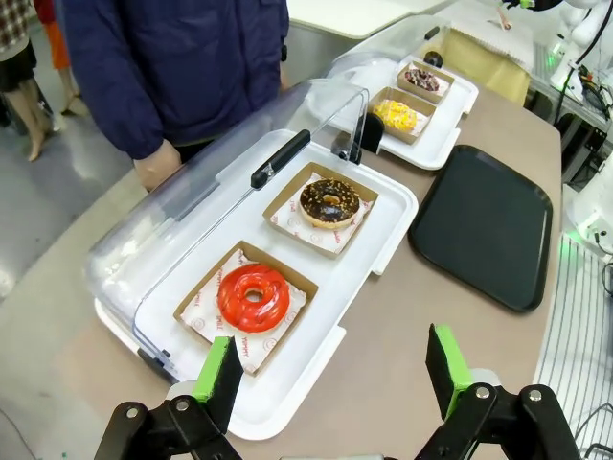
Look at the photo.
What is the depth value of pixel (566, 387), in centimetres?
51.5
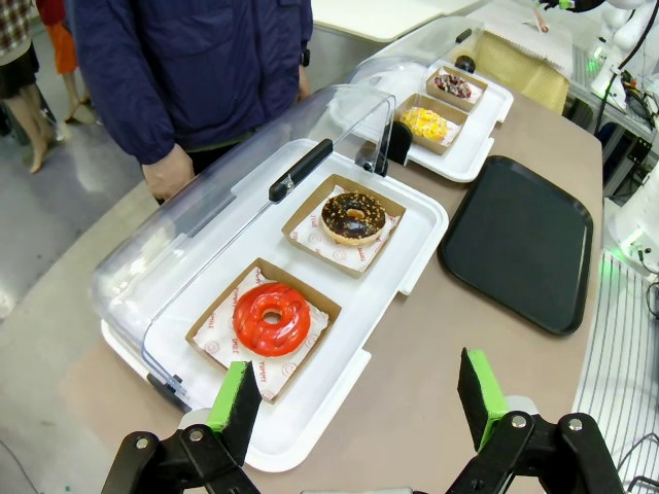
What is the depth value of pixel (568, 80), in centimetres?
132.4
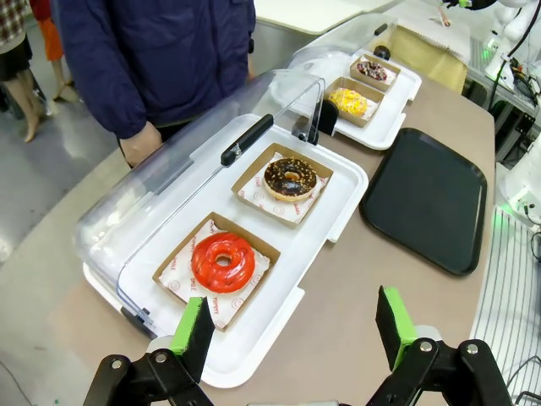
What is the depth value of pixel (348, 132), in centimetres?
63.6
